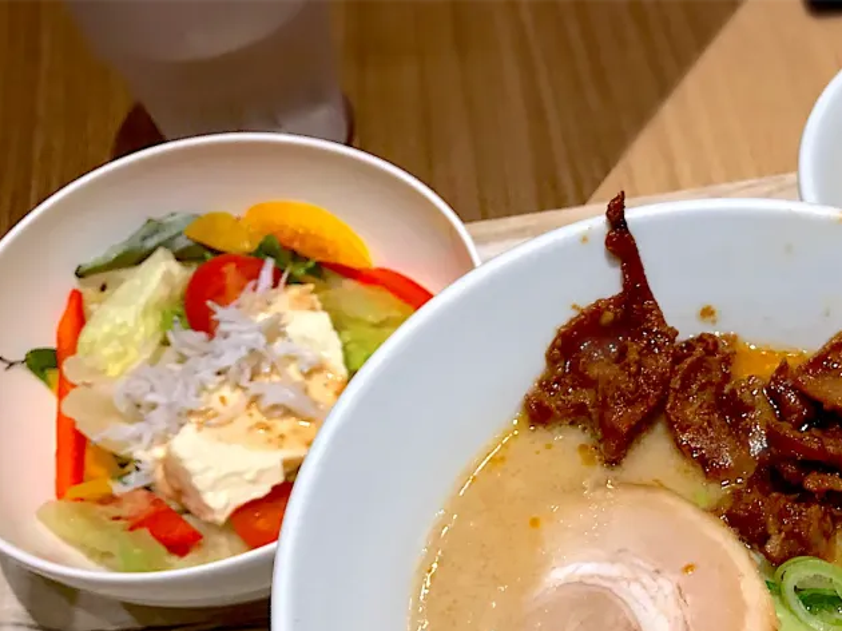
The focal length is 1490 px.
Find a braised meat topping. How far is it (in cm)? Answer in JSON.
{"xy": [745, 419], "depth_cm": 32.7}
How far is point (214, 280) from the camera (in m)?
0.414
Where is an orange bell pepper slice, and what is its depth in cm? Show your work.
Position in the image: (308, 231)
Edge pixels: (249, 209), (370, 256)
Apparent size = √((370 − 249)² + (256 − 209)²) = 130 px
True size ≈ 3.7 cm
Distance from the camera = focal length × true size / apparent size = 1490 × 3.7 / 130 = 42.4 cm
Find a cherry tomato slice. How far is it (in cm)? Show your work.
Position in the image: (218, 286)
Edge pixels: (186, 321), (247, 256)
Apparent size = √((247 − 186)² + (321 − 256)²) = 89 px
True size ≈ 2.5 cm
Distance from the camera = focal length × true size / apparent size = 1490 × 2.5 / 89 = 41.9 cm
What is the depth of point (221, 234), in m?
0.425
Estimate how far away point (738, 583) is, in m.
0.294
